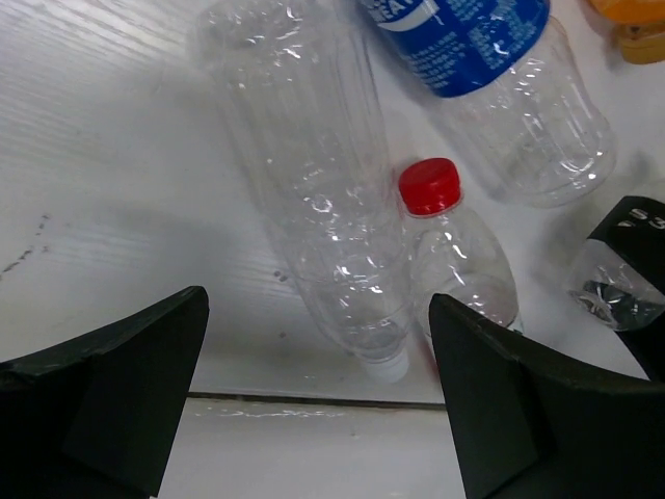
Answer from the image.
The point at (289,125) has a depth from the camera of 21 centimeters.
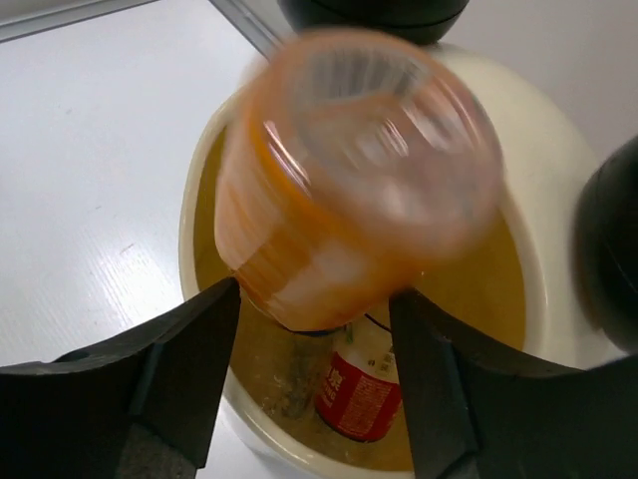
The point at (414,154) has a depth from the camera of 10 centimeters.
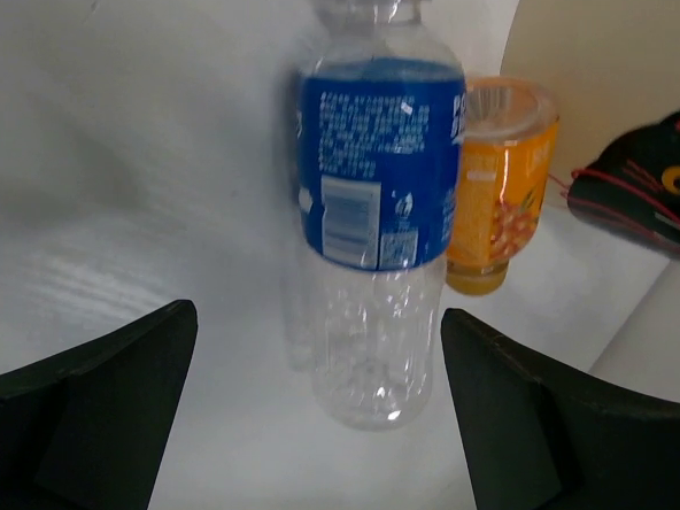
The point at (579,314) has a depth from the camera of 53 centimeters.
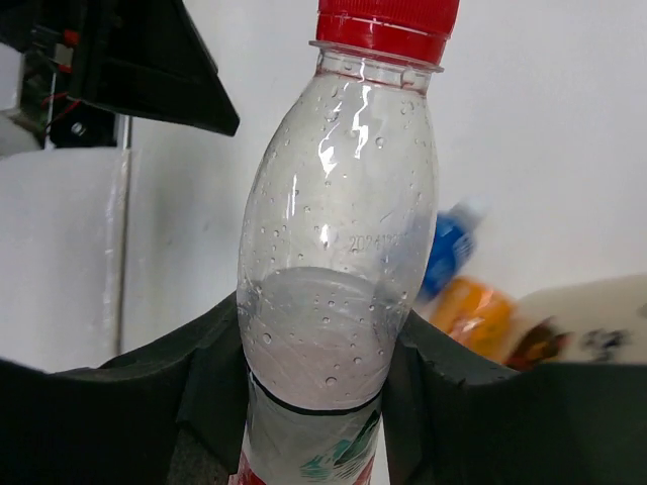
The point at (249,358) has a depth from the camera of 10 centimeters.
